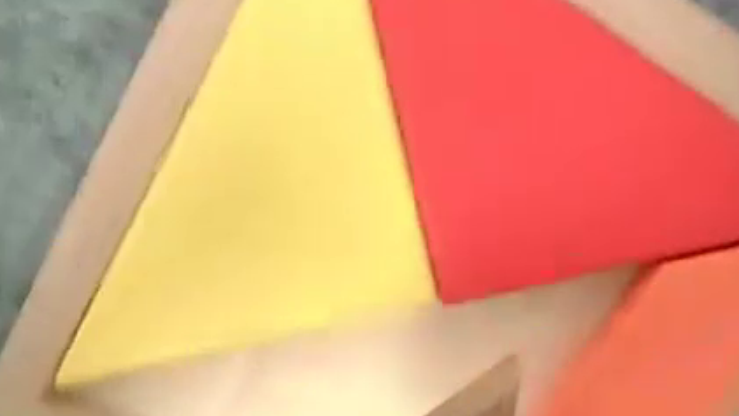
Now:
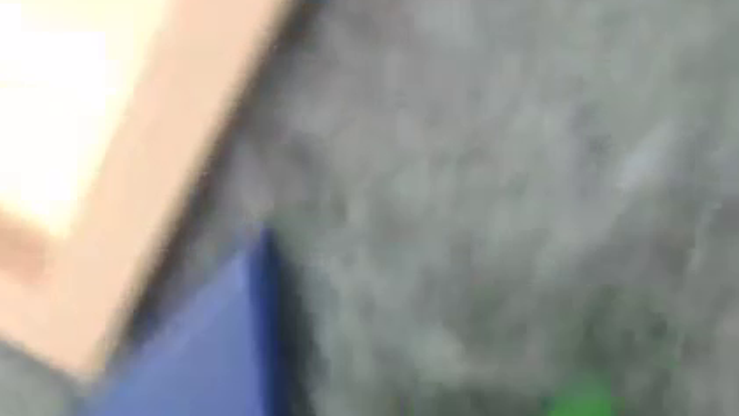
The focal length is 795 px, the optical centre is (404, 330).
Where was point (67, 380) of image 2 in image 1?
out of view
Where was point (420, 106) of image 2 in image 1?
out of view
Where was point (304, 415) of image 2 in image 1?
out of view
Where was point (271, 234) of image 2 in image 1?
out of view
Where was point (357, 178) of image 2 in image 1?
out of view
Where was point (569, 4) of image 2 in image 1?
out of view
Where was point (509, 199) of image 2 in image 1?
out of view
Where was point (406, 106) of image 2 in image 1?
out of view
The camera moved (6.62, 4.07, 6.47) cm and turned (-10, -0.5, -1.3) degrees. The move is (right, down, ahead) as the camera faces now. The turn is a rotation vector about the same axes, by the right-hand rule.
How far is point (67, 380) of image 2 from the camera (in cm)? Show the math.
Same point in image 1: out of view, so can't triangulate
Depth by eye ≈ 11.4 cm
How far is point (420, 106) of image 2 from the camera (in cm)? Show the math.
Same point in image 1: out of view, so can't triangulate
Depth by eye ≈ 9.3 cm
